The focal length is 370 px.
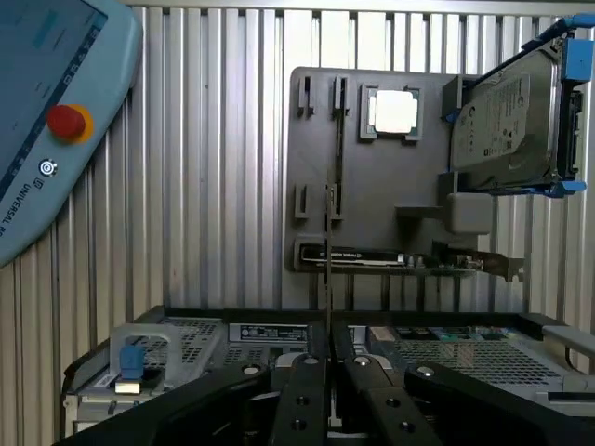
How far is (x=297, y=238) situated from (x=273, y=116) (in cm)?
13.3

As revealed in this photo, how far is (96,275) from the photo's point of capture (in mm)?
390

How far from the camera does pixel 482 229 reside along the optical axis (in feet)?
0.83

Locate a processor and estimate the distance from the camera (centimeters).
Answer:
(395, 111), 37.3 centimeters

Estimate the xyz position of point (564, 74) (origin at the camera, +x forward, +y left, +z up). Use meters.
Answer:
(0.237, -0.175, 0.100)

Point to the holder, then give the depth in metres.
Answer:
(372, 214), 0.390 metres

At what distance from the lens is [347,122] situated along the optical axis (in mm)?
386

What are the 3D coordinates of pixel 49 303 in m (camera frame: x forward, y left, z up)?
(0.389, 0.265, -0.082)

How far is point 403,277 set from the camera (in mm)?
402

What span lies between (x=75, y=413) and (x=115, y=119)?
0.29 metres

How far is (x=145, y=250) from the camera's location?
1.282 feet

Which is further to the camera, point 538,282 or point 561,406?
point 538,282

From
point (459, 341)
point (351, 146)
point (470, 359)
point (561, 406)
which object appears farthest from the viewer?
point (351, 146)

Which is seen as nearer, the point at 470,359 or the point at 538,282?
the point at 470,359

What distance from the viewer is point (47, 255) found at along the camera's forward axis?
38.8cm

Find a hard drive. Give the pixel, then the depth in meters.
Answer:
(511, 122), 0.286 meters

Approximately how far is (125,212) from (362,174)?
0.841 feet

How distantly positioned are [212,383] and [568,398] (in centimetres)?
27.6

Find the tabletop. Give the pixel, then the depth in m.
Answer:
(215, 167), 0.391 m

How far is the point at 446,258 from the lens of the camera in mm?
331

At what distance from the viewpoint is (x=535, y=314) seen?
388 mm
